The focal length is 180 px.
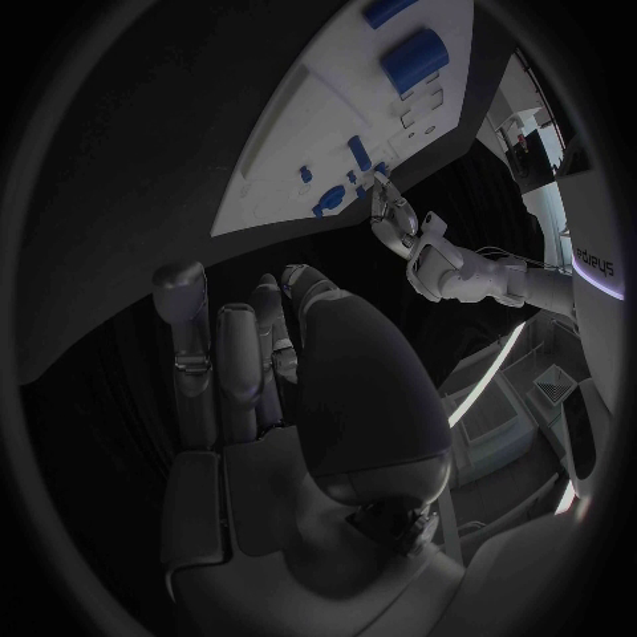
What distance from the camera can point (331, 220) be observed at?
0.568m

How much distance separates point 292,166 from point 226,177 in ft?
0.252

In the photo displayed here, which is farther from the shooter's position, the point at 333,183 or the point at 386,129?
the point at 333,183

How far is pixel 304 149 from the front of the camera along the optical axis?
0.161 meters

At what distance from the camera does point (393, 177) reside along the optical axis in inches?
16.74

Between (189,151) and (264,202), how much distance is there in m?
0.143

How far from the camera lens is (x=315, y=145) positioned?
0.532 feet

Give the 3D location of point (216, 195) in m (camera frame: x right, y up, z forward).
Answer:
(-0.117, 0.119, 0.178)

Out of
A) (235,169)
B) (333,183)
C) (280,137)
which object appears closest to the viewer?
(280,137)

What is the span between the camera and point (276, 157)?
0.497 feet

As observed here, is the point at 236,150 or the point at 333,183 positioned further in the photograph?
the point at 333,183

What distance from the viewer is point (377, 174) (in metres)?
0.302

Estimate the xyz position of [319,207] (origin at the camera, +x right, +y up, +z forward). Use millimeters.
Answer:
(11, 193, 359)

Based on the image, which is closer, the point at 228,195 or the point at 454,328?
the point at 228,195

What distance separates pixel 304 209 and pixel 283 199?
90mm

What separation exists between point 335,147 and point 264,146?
0.099 metres

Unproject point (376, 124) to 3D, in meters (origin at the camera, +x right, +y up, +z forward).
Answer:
(0.085, 0.212, 0.179)

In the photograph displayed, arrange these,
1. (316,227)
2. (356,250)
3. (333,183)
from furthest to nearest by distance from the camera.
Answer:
1. (356,250)
2. (316,227)
3. (333,183)

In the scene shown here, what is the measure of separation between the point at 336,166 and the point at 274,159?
4.60 inches

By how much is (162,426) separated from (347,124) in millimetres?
1168

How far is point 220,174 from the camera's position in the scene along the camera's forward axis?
0.506 feet

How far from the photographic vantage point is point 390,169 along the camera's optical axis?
0.344 meters

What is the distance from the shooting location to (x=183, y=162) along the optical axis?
110 millimetres
